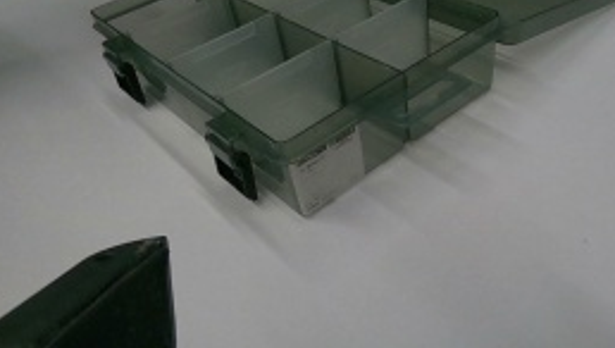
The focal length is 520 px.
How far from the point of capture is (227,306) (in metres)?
0.200

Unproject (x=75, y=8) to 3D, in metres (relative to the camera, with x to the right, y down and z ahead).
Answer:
(-0.187, -0.134, 0.461)

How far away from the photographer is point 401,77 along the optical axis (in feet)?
0.712

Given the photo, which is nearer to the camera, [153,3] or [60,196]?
[60,196]

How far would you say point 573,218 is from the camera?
19.4 cm

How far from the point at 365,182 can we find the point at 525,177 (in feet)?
0.232

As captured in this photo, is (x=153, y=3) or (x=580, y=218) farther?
(x=153, y=3)

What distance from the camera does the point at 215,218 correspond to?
0.237 meters

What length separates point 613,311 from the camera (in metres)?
0.162

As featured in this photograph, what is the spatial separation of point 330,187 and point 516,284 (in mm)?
87

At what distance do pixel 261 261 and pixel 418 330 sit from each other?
7.2 centimetres

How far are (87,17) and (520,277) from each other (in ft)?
1.286

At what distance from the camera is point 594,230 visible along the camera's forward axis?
188 millimetres

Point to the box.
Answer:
[287,60]

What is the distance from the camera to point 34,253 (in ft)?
0.804

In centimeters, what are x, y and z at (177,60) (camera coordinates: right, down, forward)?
(-6.1, -5.4, 26.3)

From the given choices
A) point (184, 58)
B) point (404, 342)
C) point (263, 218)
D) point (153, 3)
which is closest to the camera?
point (404, 342)

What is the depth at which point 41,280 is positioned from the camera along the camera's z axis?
0.758 ft
